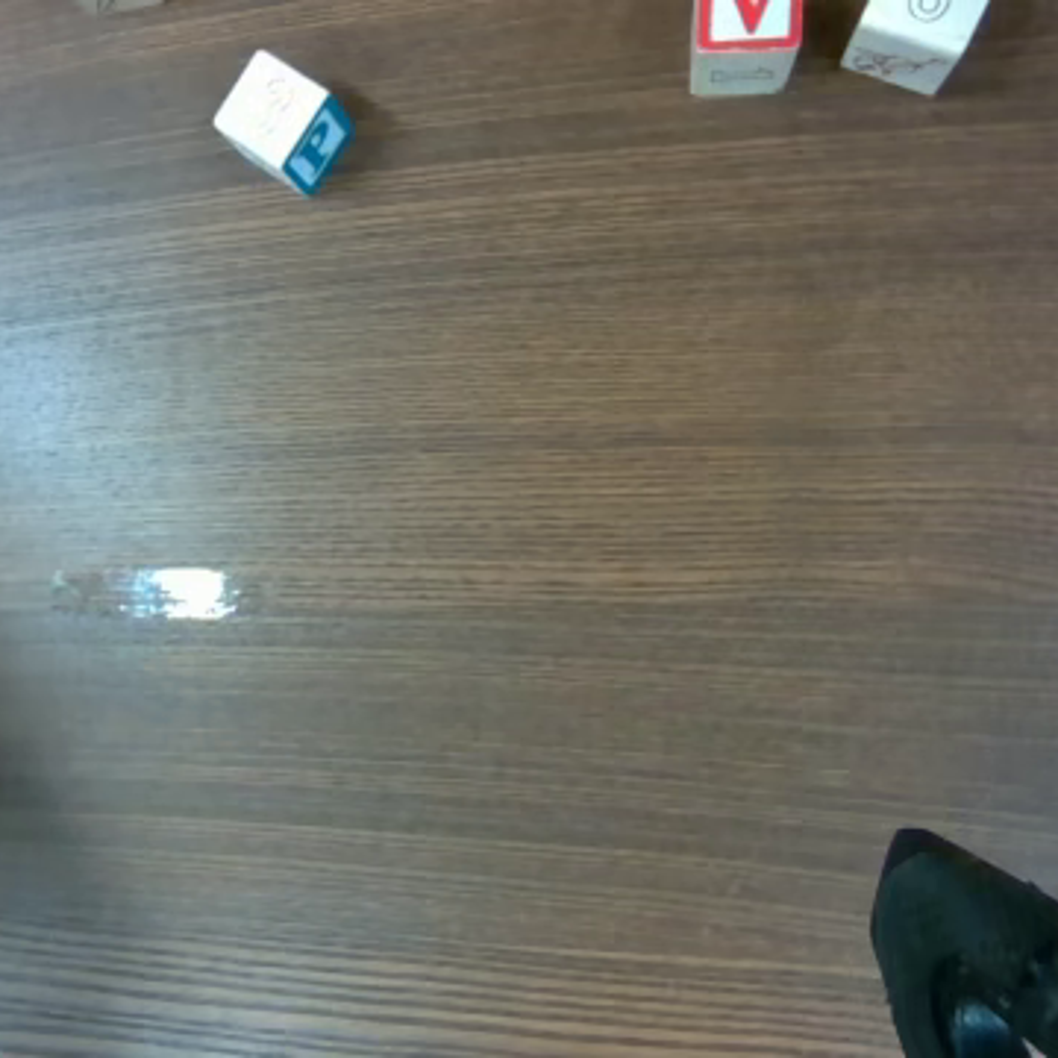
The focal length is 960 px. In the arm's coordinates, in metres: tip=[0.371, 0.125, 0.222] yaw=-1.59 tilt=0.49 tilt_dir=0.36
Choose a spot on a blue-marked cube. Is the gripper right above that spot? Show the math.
Blue-marked cube: at (286, 127)
Where the gripper would land: (553, 644)
Error right in the image ≈ -0.085 m
Error up in the image ≈ 0.171 m
Image right, in the arm's axes = (cos(yaw), sin(yaw)) = (cos(-1.59), sin(-1.59)) = (-0.019, -1.000)
Image up, in the arm's axes = (-sin(yaw), cos(yaw)) = (1.000, -0.019)
Move = error right × image right + error up × image up = -0.085 × (-0.019, -1.000) + 0.171 × (1.000, -0.019) = (0.173, 0.082) m
Target = tip + move = (0.371, 0.125) + (0.173, 0.082) = (0.544, 0.207) m
Distance to move = √(0.173² + 0.082²) = 0.191 m
Lined up (within 0.02 m)? 0.191 ≥ 0.02, so no
